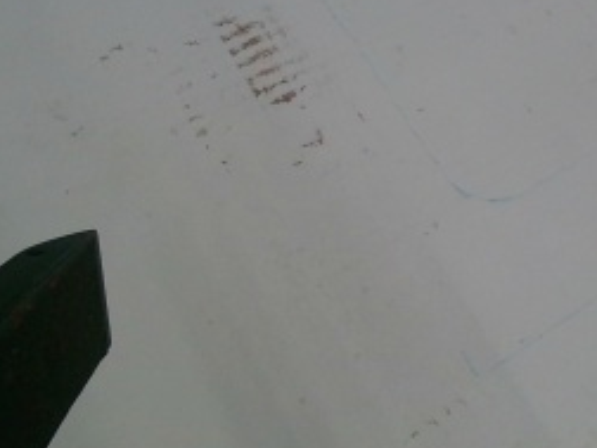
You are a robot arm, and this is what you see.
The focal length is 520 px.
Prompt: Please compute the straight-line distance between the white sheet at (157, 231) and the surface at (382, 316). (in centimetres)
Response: 12.6 cm.

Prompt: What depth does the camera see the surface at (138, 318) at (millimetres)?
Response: 254 mm.

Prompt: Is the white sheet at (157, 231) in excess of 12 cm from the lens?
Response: Yes.

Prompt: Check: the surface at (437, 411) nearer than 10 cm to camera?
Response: No.

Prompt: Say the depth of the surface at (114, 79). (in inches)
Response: 11.8 in.

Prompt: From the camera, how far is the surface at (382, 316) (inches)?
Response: 10.6 in.

